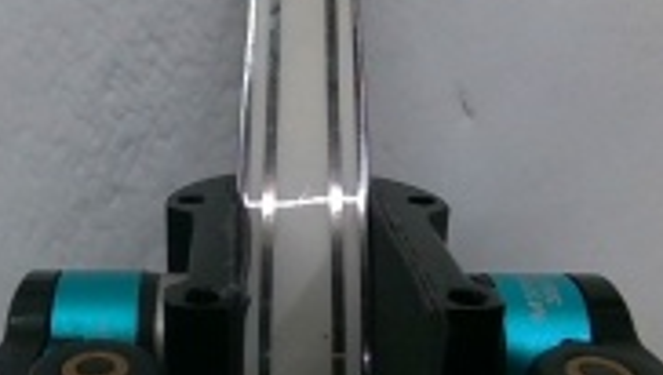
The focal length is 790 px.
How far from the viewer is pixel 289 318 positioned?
0.280 ft

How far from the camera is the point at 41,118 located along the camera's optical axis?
0.388 feet

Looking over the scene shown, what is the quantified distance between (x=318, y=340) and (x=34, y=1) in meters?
0.071

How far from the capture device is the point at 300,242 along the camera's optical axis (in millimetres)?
87

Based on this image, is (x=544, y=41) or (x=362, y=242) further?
(x=544, y=41)

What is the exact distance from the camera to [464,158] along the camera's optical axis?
0.118 metres

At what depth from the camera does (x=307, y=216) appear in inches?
3.46

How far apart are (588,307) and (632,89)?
4.9cm

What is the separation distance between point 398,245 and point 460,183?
0.127 ft

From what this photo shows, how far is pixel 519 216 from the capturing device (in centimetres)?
11.8

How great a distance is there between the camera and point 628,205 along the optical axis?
11.8 centimetres

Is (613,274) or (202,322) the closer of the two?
(202,322)

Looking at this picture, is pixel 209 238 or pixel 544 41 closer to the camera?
pixel 209 238

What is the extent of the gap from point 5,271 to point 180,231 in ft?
0.154

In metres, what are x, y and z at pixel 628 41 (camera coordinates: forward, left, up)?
(0.117, -0.041, 0.020)

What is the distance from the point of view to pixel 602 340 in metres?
0.078

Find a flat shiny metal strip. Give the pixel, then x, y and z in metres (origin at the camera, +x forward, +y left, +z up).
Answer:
(300,118), at (0.092, 0.004, 0.008)

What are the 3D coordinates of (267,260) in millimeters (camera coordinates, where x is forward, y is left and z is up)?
(86, 7, -8)
